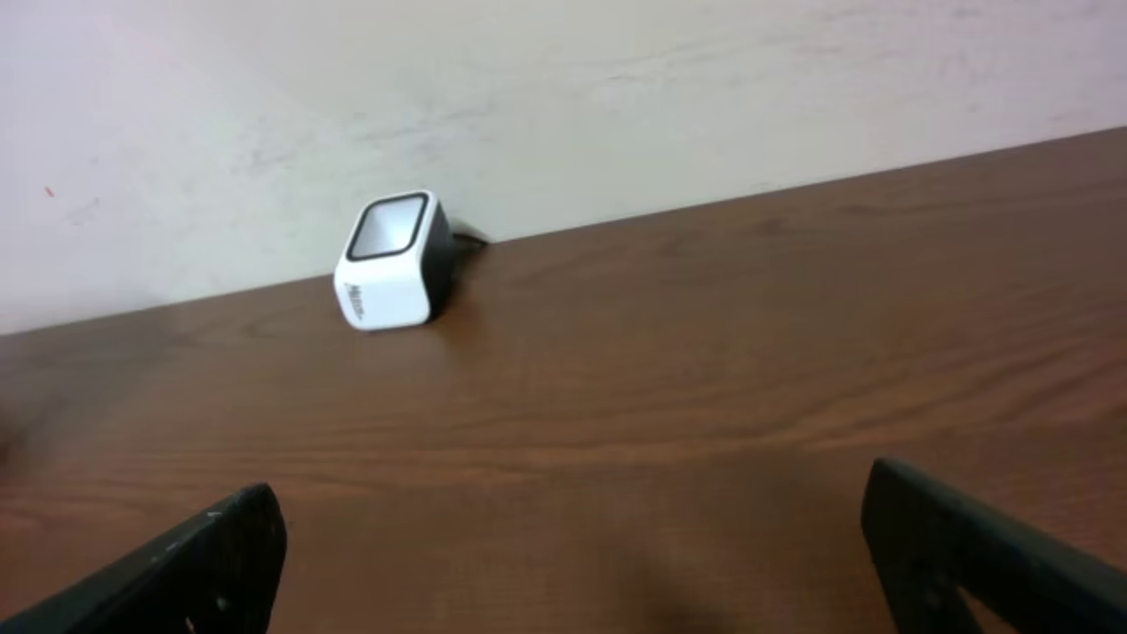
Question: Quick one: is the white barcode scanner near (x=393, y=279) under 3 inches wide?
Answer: no

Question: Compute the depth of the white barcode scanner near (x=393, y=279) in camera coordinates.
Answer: Somewhere near 19.5 inches.

